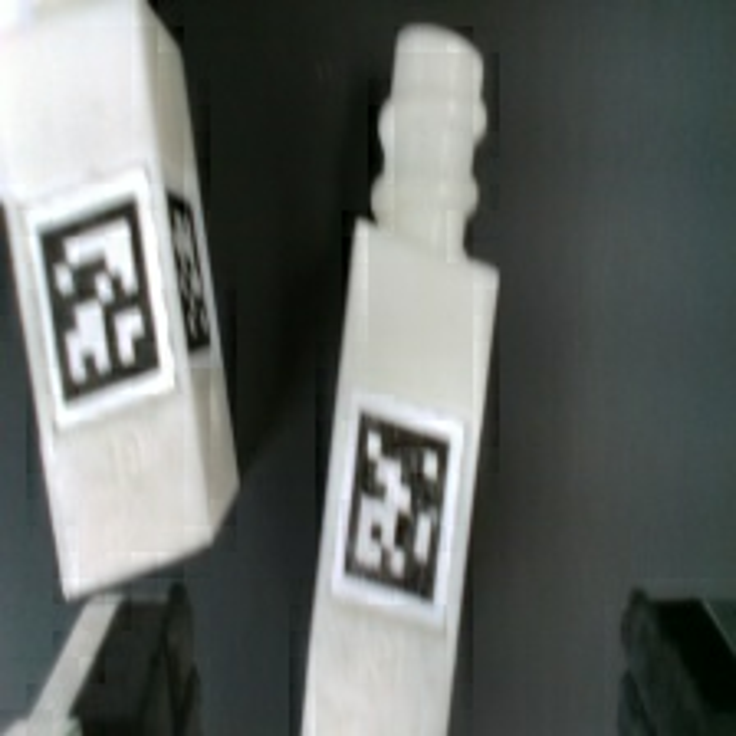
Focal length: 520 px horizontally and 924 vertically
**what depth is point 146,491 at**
10.3cm

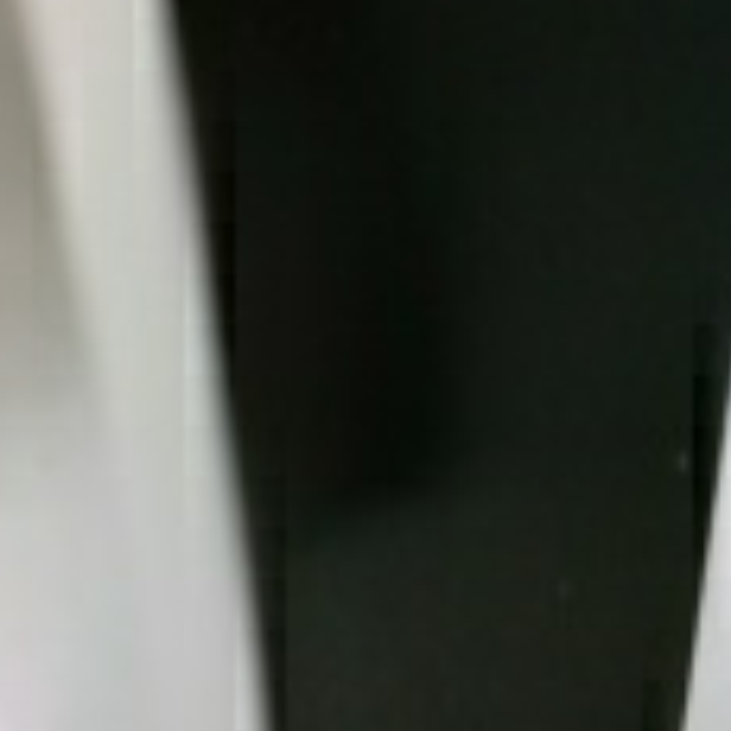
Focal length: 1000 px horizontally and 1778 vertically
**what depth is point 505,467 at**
10.6cm

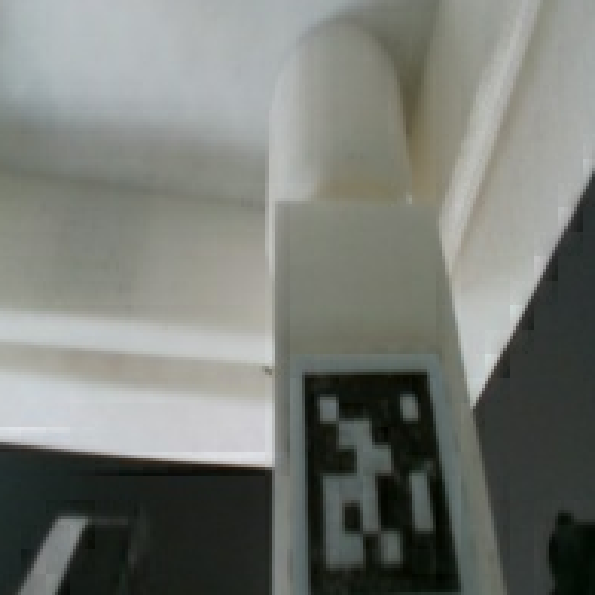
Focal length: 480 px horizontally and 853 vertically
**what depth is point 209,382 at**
12.7cm

